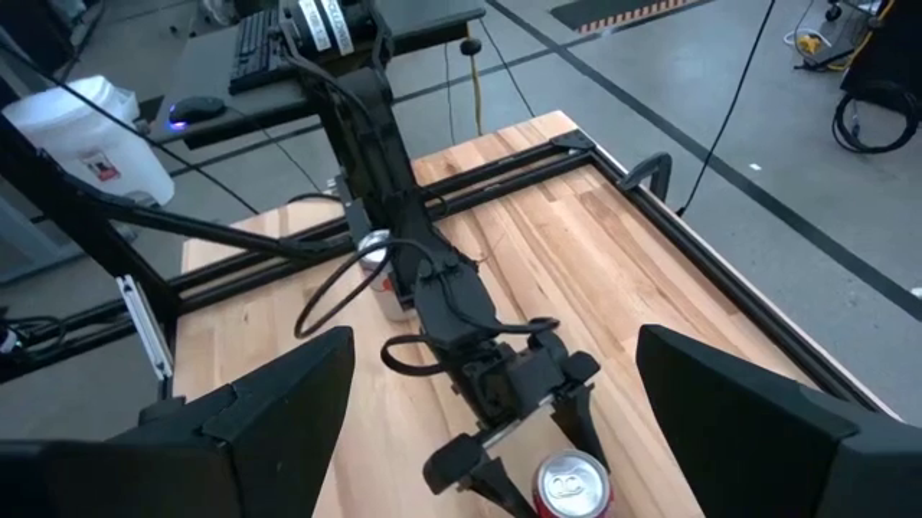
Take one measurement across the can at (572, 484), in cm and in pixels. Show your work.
Physical size: about 5.6 cm
Endpoints: (535, 484), (610, 484)
Size in pixels = 610 - 535 = 75 px
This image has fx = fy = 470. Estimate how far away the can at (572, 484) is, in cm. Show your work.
Distance = focal length * physical size / size in pixels = 470 * 5.6 / 75 = 35.1 cm
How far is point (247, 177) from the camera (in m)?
2.488
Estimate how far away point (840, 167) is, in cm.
192.9
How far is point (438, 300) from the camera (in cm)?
37.3
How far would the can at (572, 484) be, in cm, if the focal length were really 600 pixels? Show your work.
Distance = focal length * physical size / size in pixels = 600 * 5.6 / 75 = 44.8 cm
